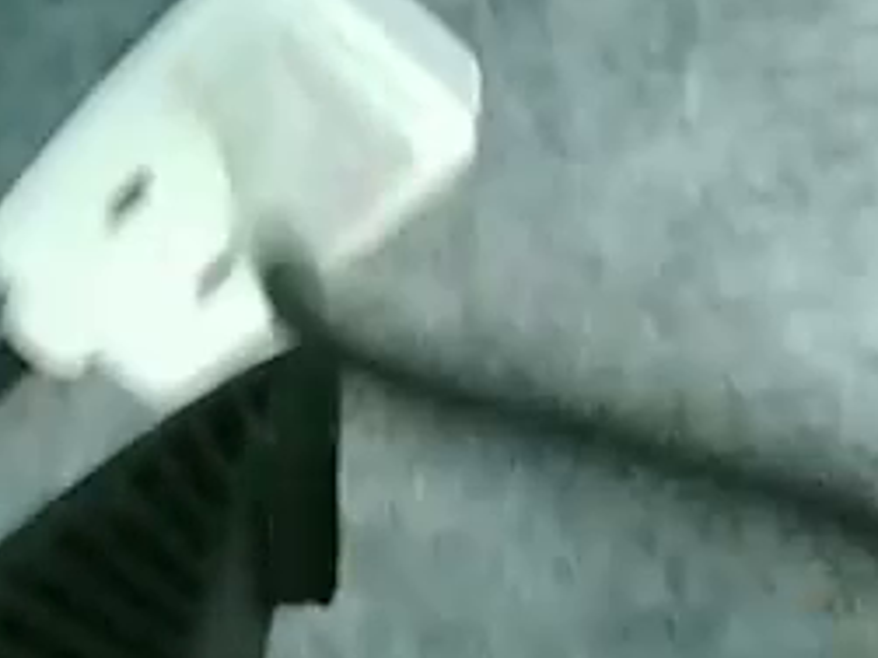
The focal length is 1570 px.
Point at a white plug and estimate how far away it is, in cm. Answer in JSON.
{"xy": [295, 110], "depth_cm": 16.5}
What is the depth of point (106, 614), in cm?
9.4
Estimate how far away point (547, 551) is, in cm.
19.3
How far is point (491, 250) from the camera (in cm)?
17.8
